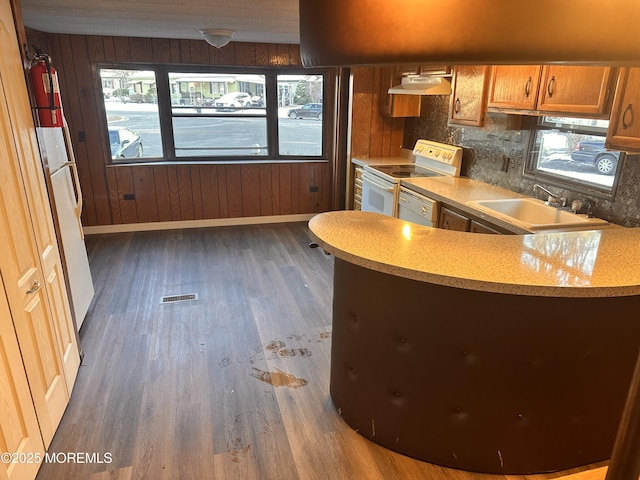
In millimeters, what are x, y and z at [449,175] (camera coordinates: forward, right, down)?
(4250, 1257, -626)

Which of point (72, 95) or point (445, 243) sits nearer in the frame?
point (445, 243)

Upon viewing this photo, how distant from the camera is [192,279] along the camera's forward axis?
4145 millimetres

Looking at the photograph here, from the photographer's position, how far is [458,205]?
3232 mm

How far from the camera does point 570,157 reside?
3.06 metres

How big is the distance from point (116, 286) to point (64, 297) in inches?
57.1

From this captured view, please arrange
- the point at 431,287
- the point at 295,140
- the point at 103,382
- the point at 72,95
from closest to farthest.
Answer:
the point at 431,287
the point at 103,382
the point at 72,95
the point at 295,140

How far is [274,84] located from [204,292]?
296cm

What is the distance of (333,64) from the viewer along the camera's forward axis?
0.42 metres

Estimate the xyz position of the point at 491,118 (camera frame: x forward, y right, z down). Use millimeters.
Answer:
(3596, 1409, -998)

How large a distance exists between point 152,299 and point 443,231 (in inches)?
105

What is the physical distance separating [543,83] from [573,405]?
6.29ft

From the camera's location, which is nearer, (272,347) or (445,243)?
(445,243)

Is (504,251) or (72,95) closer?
(504,251)

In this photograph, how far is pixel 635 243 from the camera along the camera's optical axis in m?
1.96

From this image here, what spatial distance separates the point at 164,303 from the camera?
3676mm

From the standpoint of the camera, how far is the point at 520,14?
1.01 feet

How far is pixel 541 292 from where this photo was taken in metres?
1.53

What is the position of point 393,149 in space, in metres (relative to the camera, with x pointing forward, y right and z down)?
(5.29, 0.89, -1.09)

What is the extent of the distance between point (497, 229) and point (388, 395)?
4.80ft

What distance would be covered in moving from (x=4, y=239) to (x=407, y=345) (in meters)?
1.76

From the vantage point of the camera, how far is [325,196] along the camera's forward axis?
6.00 metres

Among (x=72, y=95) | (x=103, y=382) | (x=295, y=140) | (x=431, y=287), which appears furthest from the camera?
(x=295, y=140)
